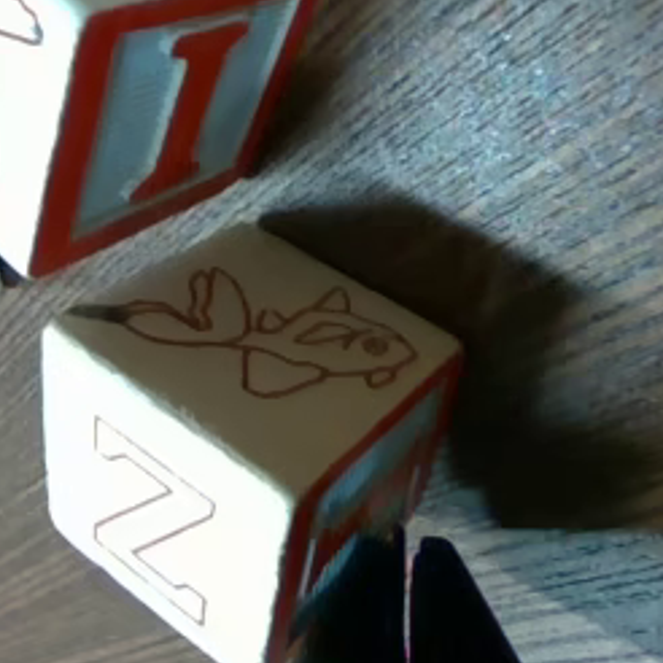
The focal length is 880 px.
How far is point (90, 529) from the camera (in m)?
0.082
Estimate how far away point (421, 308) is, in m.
0.094
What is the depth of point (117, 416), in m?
0.074
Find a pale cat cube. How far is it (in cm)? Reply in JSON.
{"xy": [249, 384], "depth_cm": 7.6}
